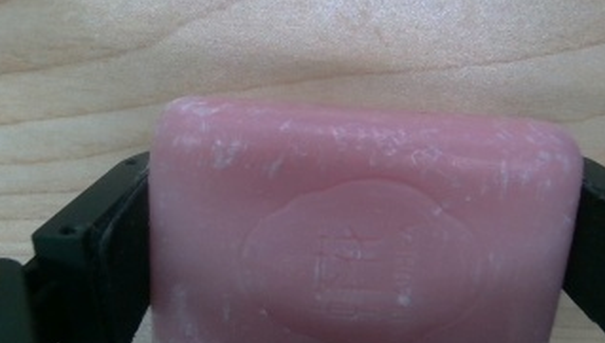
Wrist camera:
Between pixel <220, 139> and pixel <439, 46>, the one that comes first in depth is pixel <220, 139>.
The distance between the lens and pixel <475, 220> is 6.5cm.
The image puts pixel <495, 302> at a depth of 6.7cm.
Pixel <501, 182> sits 6.3cm from the camera.
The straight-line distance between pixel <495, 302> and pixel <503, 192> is 1.9cm.
